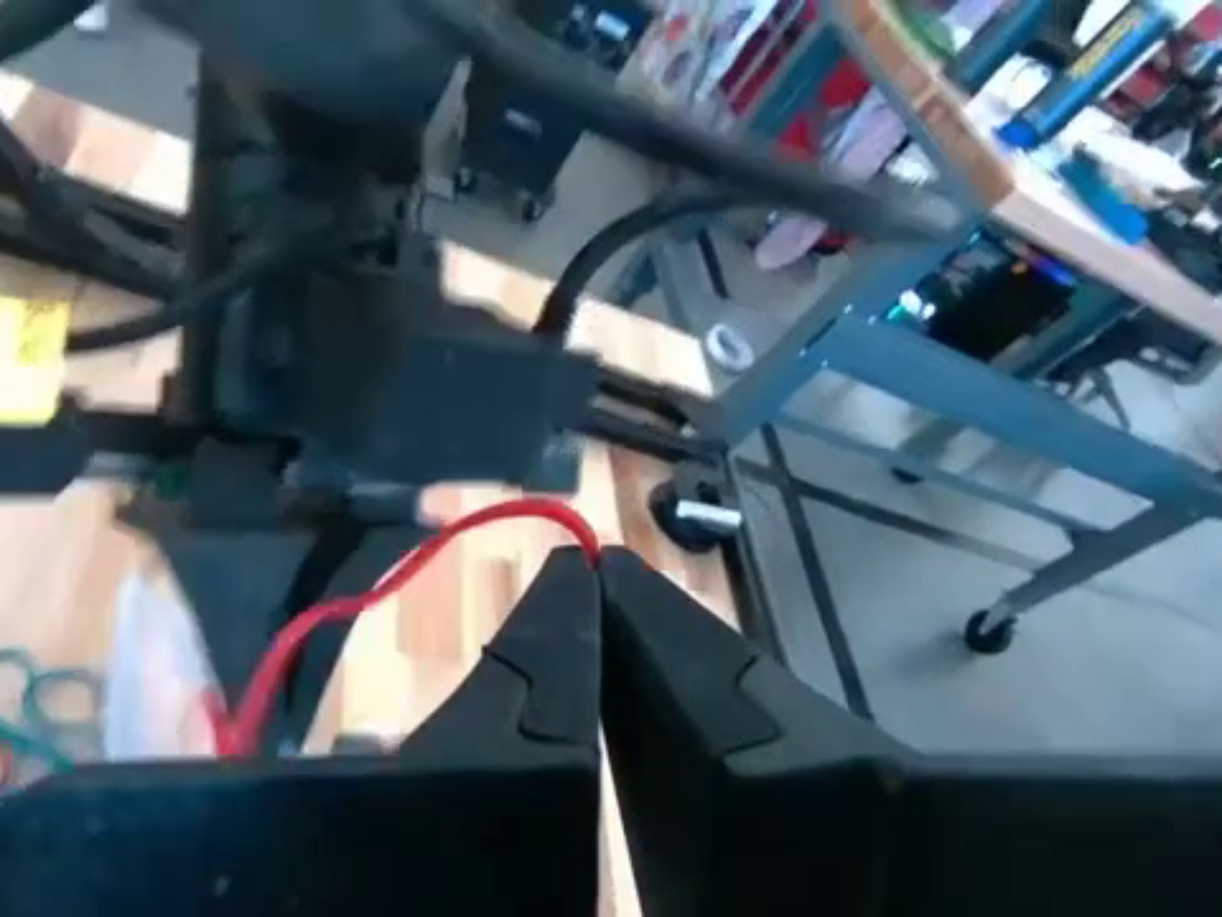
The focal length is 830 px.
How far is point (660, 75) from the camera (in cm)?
296.9
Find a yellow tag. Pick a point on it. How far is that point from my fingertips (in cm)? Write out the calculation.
Where the fingertips would meet: at (601, 596), depth ≈ 10.9 cm
Yellow tag: at (8, 383), depth ≈ 14.3 cm
Ahead = object depth - fingertip depth = 14.3 - 10.9 = 3.4 cm
Right of the fingertips ≈ -10.0 cm
Down from the fingertips ≈ -3.1 cm
Total distance = √(ahead² + right² + down²) = √(3.4² + (-10.0)² + (-3.1)²) = 11.0 cm
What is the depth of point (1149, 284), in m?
1.166
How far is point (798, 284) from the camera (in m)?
2.908
